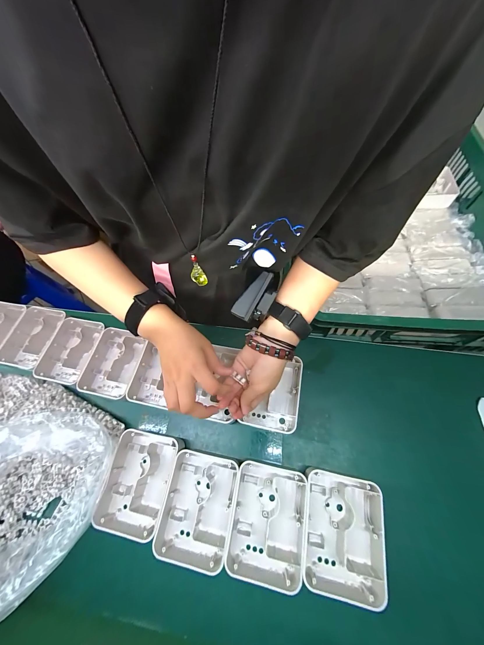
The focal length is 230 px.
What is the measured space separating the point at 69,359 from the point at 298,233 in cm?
47.1

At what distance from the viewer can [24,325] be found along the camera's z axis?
48.2 centimetres

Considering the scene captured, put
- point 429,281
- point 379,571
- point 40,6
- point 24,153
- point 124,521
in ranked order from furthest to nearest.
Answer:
point 429,281 > point 124,521 > point 379,571 > point 24,153 > point 40,6

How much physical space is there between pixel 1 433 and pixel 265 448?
409 mm

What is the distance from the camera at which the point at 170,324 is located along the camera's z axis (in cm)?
29.5

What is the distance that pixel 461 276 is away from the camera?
535 millimetres

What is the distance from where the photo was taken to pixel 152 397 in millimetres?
428

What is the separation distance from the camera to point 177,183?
184 mm

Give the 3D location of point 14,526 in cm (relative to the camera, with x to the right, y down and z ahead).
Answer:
(-34.3, 30.7, 34.7)

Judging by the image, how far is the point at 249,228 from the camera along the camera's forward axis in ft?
0.68

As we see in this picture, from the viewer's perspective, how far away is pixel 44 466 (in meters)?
0.36

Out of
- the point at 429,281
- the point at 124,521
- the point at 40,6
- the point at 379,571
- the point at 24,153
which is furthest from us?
the point at 429,281

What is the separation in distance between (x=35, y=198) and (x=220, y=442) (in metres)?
0.40

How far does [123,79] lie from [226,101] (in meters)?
0.06

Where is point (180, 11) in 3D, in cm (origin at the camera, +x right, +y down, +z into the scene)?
(-3.1, -15.5, 11.5)

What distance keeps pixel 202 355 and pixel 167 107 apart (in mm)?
227

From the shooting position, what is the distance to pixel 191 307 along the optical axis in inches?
15.62

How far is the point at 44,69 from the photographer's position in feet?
0.43

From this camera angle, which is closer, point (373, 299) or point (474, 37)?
point (474, 37)

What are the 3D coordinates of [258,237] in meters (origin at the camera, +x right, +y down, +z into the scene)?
(0.016, -0.084, 0.226)

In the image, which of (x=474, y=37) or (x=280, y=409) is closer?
(x=474, y=37)

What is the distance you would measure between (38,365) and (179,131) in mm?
491

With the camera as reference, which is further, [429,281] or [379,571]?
[429,281]
